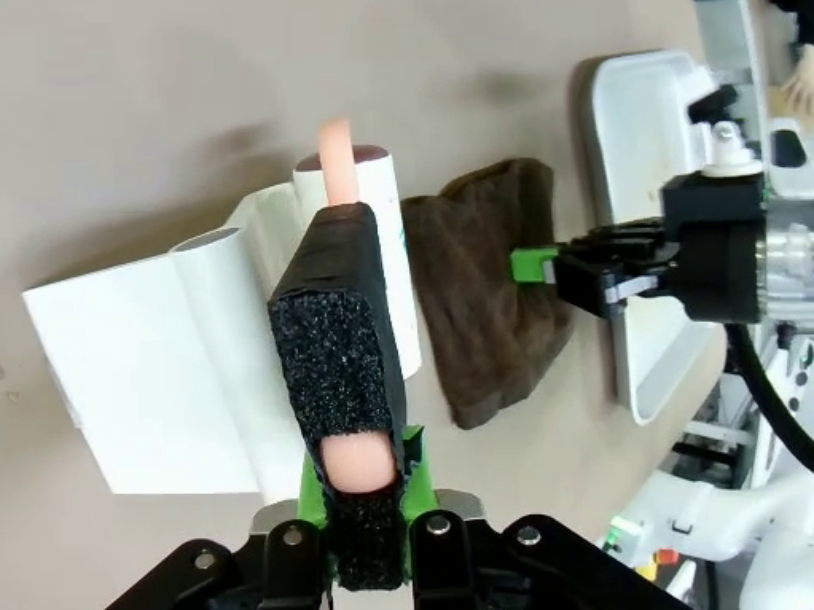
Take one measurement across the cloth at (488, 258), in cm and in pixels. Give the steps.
Physical size ≈ 16.4 cm
Opposite edges: (474, 172), (512, 403)
Apparent size = √((512 - 474)² + (403 - 172)²) = 234 px
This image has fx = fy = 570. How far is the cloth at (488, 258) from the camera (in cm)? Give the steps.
Distance from the camera = focal length × physical size / apparent size = 570 × 16.4 / 234 = 39.9 cm
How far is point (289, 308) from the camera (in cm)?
9.5
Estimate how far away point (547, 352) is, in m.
0.425
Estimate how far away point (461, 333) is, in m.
0.368
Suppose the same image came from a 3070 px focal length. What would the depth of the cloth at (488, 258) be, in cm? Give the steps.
Distance from the camera = focal length × physical size / apparent size = 3070 × 16.4 / 234 = 215.2 cm
